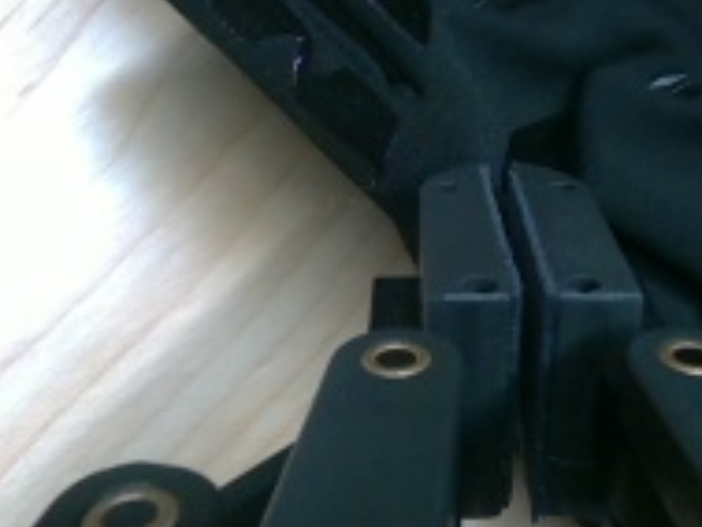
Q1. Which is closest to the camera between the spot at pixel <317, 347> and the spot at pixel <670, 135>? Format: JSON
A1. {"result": "spot at pixel <317, 347>"}

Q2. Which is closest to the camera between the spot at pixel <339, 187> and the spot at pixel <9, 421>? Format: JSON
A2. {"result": "spot at pixel <9, 421>"}

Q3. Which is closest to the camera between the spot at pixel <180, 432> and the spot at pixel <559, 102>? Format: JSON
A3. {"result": "spot at pixel <180, 432>"}

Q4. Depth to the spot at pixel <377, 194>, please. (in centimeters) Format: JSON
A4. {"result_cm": 12.4}

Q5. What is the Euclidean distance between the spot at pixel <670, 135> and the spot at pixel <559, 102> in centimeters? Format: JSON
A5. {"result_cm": 2.3}

